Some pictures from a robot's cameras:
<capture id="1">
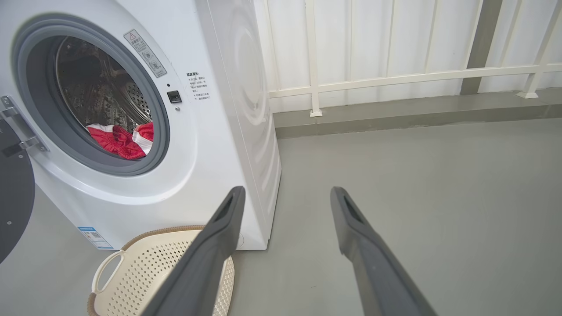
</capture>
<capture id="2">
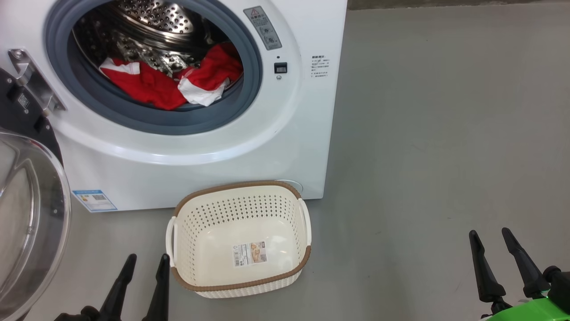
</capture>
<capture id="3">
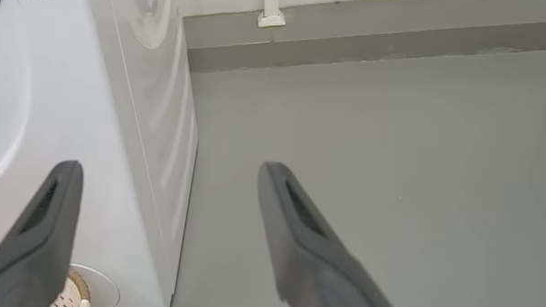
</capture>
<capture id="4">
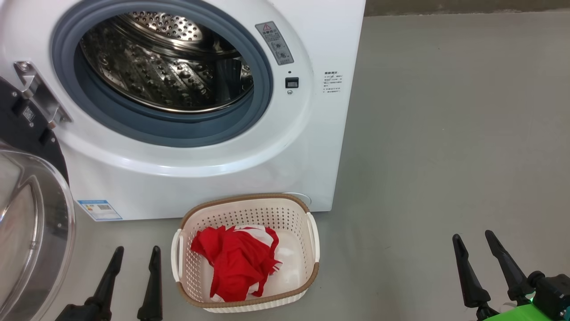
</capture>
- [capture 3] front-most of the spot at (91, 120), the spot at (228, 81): spot at (91, 120)
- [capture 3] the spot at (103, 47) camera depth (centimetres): 35.9
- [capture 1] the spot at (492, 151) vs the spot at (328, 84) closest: spot at (492, 151)
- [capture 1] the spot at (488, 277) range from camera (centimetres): 46.5
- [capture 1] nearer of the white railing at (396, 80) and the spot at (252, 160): spot at (252, 160)
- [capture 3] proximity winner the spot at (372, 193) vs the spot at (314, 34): spot at (372, 193)
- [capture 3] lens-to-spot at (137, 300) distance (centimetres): 56.2
